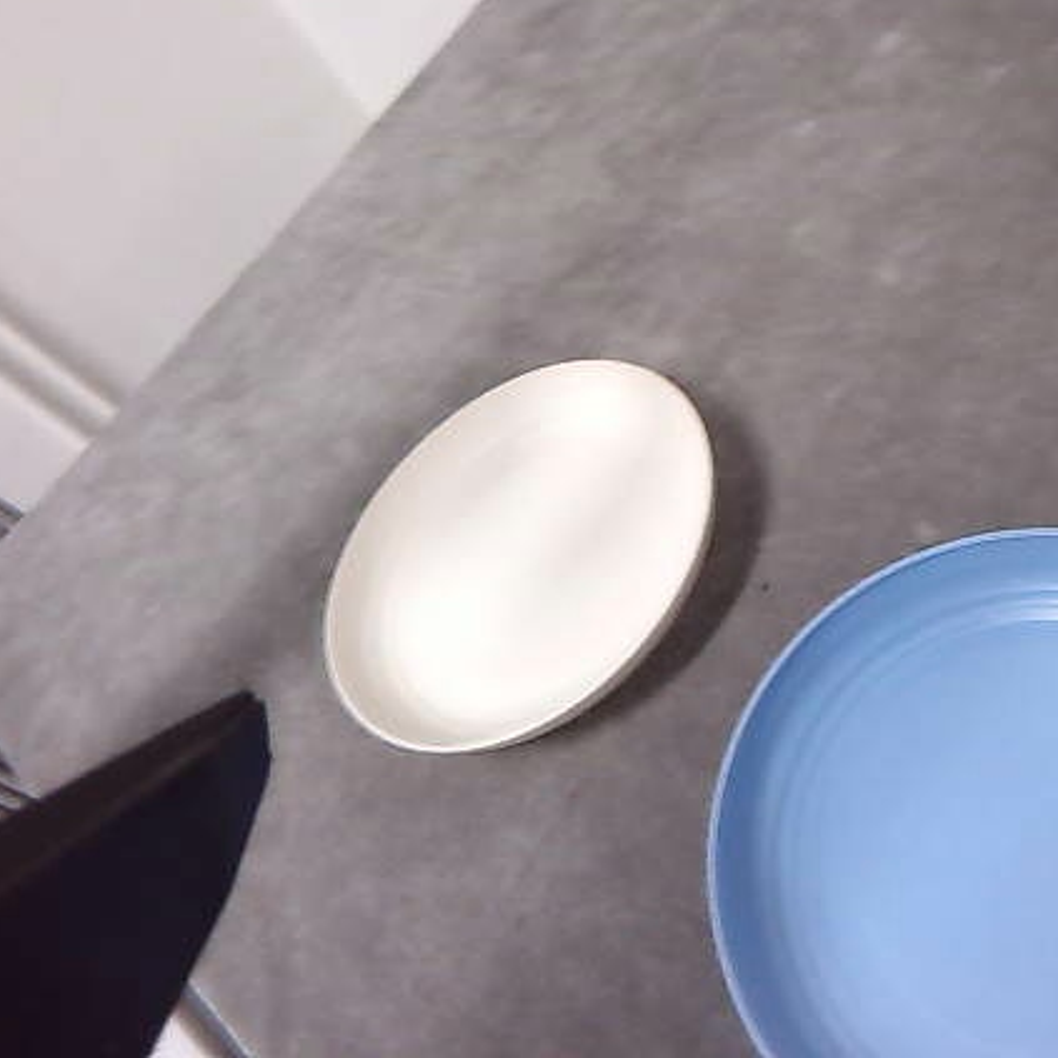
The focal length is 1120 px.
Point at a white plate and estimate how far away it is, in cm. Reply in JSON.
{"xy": [518, 564], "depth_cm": 51.5}
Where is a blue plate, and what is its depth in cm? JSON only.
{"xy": [924, 894], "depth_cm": 35.3}
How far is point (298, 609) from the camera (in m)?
0.580
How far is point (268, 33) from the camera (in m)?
1.407
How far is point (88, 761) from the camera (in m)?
0.583
